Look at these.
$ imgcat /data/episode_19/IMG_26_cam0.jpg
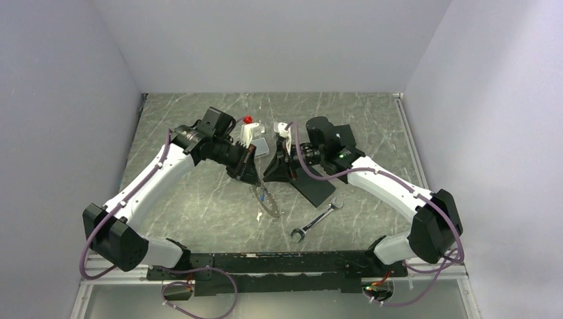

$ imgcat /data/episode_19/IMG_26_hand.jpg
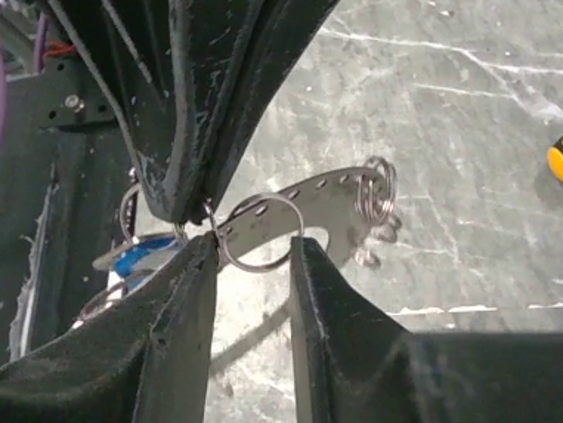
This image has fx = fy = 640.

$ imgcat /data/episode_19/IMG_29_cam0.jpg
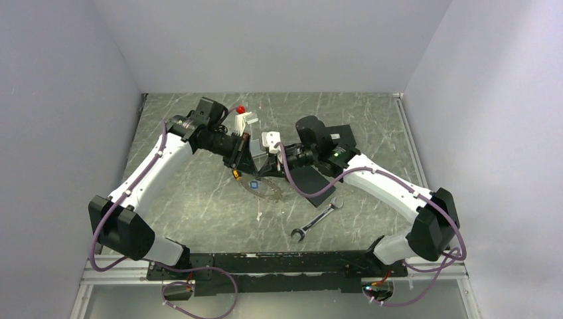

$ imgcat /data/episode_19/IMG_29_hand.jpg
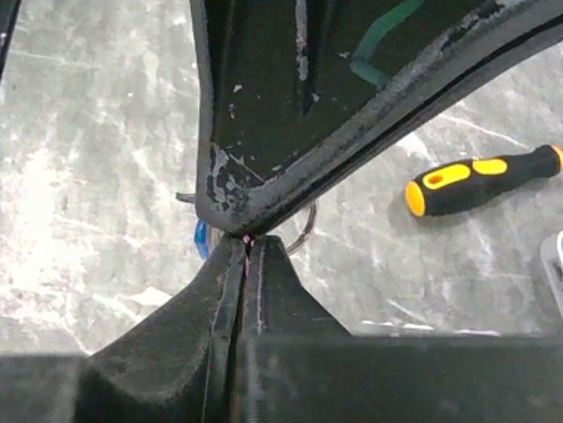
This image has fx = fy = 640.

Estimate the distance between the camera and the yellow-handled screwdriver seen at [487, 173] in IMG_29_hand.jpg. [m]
0.376 m.

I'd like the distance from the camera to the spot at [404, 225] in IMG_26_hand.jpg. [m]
0.373 m from the camera.

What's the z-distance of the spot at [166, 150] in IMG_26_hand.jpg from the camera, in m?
About 0.140 m.

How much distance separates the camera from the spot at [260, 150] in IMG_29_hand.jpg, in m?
0.123 m from the camera.

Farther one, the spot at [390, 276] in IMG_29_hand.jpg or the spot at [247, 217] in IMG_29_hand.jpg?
Probably the spot at [390, 276] in IMG_29_hand.jpg.

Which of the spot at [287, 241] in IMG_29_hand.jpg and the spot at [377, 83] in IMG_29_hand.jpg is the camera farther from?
It would be the spot at [287, 241] in IMG_29_hand.jpg.

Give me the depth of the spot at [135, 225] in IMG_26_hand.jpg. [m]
Roughly 0.420 m from the viewpoint.

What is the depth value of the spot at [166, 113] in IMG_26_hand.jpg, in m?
Maybe 0.135 m.

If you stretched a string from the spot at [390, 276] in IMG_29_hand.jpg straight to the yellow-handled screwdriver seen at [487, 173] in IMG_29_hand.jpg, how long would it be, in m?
Straight line: 0.082 m.

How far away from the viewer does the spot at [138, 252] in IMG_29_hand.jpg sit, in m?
Looks like 0.373 m.

